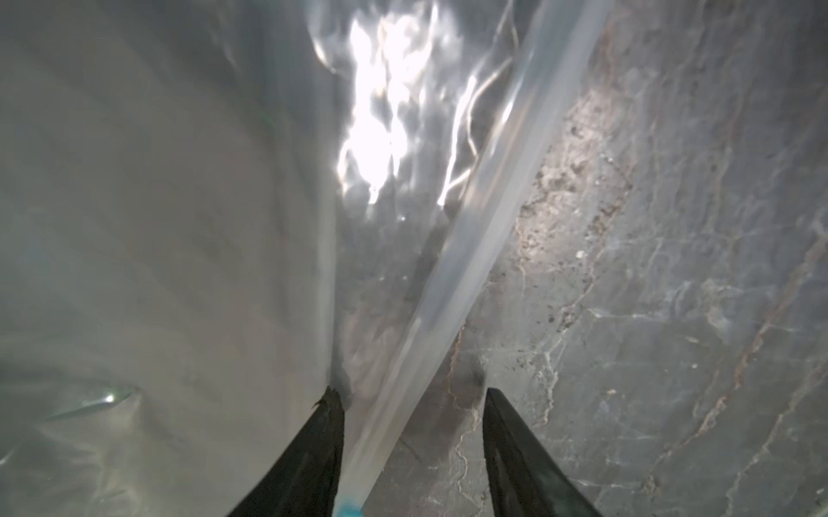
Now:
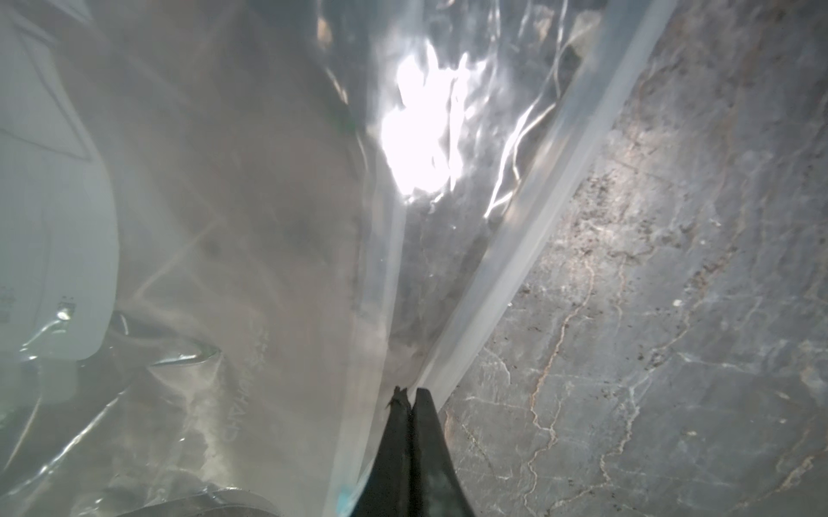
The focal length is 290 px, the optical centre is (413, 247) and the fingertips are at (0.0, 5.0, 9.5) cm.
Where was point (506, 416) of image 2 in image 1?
[424, 403]
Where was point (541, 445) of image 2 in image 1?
[465, 427]
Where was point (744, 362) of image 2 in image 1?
[653, 310]
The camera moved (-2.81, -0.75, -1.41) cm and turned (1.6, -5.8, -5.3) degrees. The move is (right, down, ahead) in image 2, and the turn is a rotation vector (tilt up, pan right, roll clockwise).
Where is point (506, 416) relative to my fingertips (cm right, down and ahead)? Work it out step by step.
Same point in image 1: (424, 403)
Lens distortion: small
Corrected for the turn = (424, 403) rotated by (-1.6, 5.8, 5.3) degrees = (439, 416)
Parallax in x = 439 - 506 = -67 px
Pixels from centre = 439 - 413 = 26 px
Depth = (focal length * move right - pixels from centre * move ahead) / parallax = (290 * (-2.81) - 26 * (-1.41)) / (-67) = (-814.9 - (-36.66)) / (-67) = -778.24 / (-67) = 11.6 cm
Right of the camera ≈ 3.7 cm
Down from the camera ≈ 6.4 cm
From the fingertips = (right, down, depth) - fingertips = (3.7, 6.4, 11.6) - (0.0, 5.0, 9.5) = (3.7, 1.4, 2.1) cm
Would the fingertips close on that exact spot? no
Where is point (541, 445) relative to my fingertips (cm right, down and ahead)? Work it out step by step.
Same point in image 1: (465, 427)
Lens distortion: small
Corrected for the turn = (465, 427) rotated by (-1.6, 5.8, 5.3) degrees = (479, 448)
Parallax in x = 479 - 541 = -62 px
Pixels from centre = 479 - 413 = 66 px
Depth = (focal length * move right - pixels from centre * move ahead) / parallax = (290 * (-2.81) - 66 * (-1.41)) / (-62) = (-814.9 - (-93.06)) / (-62) = -721.84 / (-62) = 11.6 cm
Right of the camera ≈ 5.1 cm
Down from the camera ≈ 7.5 cm
From the fingertips = (right, down, depth) - fingertips = (5.1, 7.5, 11.6) - (0.0, 5.0, 9.5) = (5.1, 2.5, 2.1) cm
Would the fingertips close on that exact spot? no
